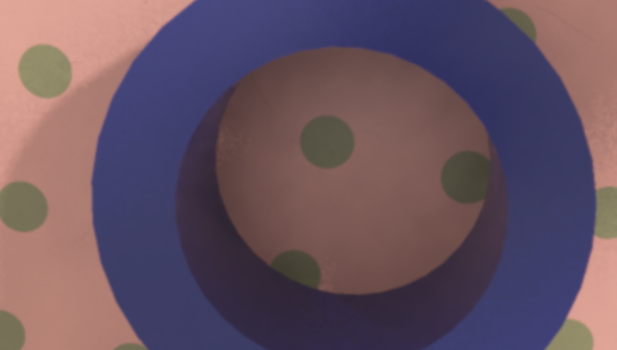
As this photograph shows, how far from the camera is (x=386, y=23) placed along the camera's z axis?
0.677 feet

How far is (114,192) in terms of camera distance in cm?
22.2

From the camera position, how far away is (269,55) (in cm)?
21.1

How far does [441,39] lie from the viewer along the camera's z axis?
0.206 m

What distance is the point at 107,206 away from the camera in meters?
0.223

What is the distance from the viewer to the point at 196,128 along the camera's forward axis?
0.713ft

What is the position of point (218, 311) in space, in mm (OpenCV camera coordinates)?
(-21, 32, 228)

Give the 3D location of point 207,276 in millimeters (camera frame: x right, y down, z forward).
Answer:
(-24, 25, 234)

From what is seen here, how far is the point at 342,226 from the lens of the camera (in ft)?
0.882

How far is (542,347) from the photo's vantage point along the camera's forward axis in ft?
0.725

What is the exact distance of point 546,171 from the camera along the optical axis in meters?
0.211
